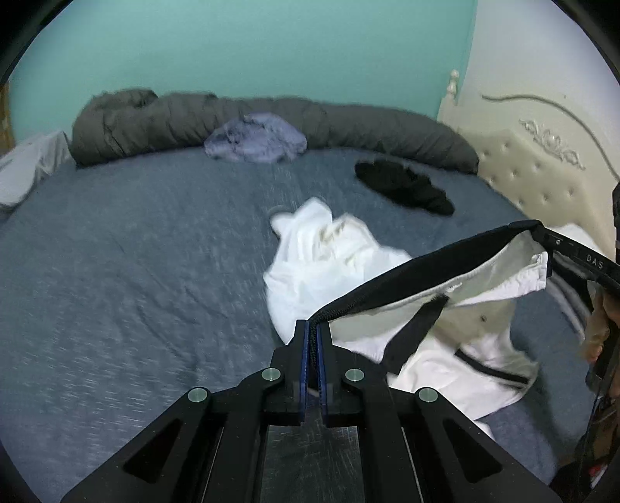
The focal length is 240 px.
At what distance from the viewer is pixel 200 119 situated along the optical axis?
59.2cm

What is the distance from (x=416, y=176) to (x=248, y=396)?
648mm

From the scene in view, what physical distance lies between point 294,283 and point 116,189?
527 mm

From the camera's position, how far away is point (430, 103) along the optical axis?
104.5 cm

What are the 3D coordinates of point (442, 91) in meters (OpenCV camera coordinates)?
(0.783, -1.010, 0.980)

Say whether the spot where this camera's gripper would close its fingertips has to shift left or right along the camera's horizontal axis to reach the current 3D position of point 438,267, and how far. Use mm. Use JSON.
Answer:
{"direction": "right", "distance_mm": 79}

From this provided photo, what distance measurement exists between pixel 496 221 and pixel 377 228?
1.766ft

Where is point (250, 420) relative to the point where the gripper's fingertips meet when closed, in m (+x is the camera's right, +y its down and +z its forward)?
(-0.016, 0.009, -0.075)

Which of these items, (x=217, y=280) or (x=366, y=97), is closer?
(x=217, y=280)

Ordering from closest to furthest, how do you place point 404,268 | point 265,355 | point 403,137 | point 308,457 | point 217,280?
point 404,268 < point 308,457 < point 265,355 < point 217,280 < point 403,137

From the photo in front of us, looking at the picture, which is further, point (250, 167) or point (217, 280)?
point (250, 167)

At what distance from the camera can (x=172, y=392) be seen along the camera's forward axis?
18.0cm

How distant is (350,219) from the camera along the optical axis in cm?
39.9

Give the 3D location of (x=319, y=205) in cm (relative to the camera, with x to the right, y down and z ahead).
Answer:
(1.5, -9.4, 39.1)

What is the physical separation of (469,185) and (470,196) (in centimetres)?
12.8

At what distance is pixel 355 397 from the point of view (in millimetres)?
68

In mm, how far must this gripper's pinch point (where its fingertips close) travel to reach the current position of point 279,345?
133

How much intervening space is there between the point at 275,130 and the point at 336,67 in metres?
0.609

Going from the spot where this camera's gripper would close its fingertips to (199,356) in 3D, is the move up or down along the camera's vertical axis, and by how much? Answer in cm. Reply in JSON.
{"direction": "down", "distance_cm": 6.3}

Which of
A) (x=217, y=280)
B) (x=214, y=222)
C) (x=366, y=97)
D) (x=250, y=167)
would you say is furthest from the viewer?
(x=366, y=97)

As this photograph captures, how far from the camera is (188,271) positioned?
11.58 inches

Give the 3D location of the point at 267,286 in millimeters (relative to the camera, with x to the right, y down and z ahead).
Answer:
(-51, 29, 286)

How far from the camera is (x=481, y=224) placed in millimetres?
588

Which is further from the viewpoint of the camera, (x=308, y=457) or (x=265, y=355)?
(x=265, y=355)

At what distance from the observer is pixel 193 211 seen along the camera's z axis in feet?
1.303

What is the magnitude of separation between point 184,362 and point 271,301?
0.121 m

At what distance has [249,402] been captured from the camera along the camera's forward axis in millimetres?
62
